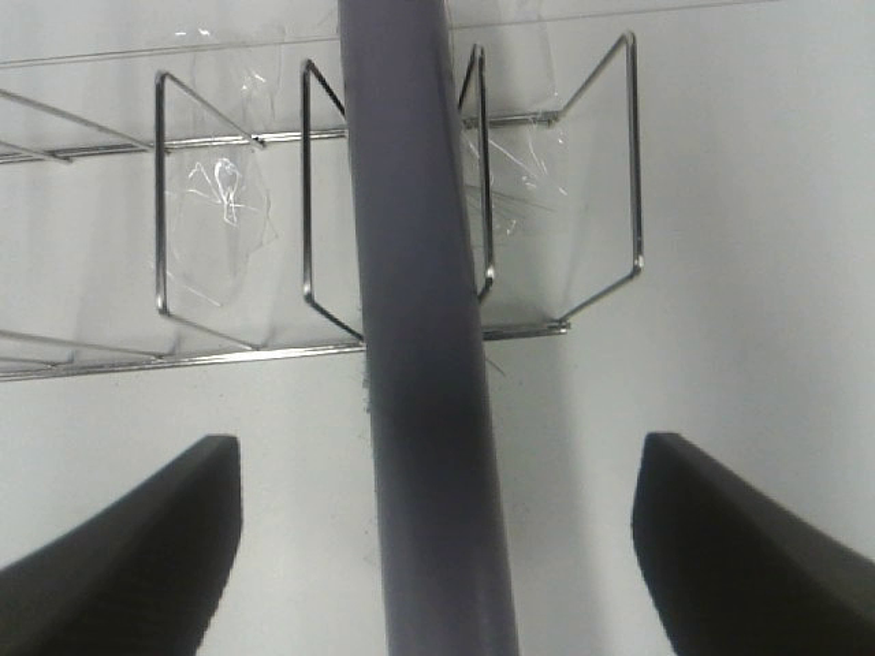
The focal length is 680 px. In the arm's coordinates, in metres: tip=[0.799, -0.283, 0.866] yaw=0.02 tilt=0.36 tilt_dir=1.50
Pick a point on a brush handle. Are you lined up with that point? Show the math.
Brush handle: pixel (417, 342)
Going straight down, the gripper lands at: (429, 440)
Error right in the image ≈ -0.003 m
Error up in the image ≈ 0.022 m
Image right, in the arm's axes = (cos(yaw), sin(yaw)) = (cos(0.02), sin(0.02)) = (1.000, 0.020)
Image up, in the arm's axes = (-sin(yaw), cos(yaw)) = (-0.020, 1.000)
Move = error right × image right + error up × image up = -0.003 × (1.000, 0.020) + 0.022 × (-0.020, 1.000) = (-0.003, 0.022) m
Target = tip + move = (0.799, -0.283) + (-0.003, 0.022) = (0.796, -0.261) m
Length of the move = √((-0.003)² + 0.022²) = 0.022 m
Lined up (within 0.02 m)? 0.022 ≥ 0.02, so no
